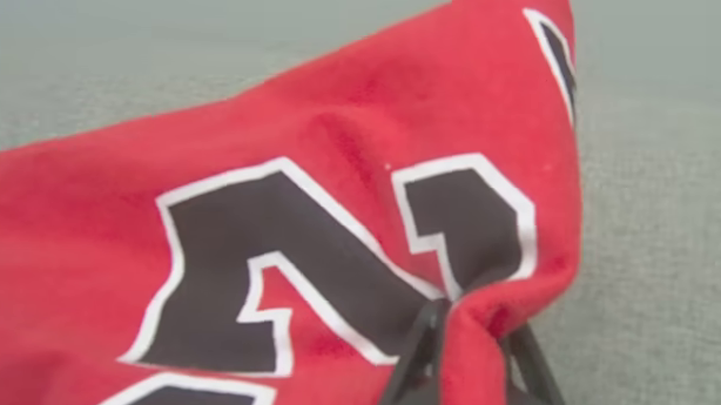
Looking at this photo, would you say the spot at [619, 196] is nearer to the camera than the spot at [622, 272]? no
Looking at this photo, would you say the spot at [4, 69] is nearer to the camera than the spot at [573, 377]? no
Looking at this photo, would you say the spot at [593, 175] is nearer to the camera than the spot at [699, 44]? yes
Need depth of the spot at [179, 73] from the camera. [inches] 12.4
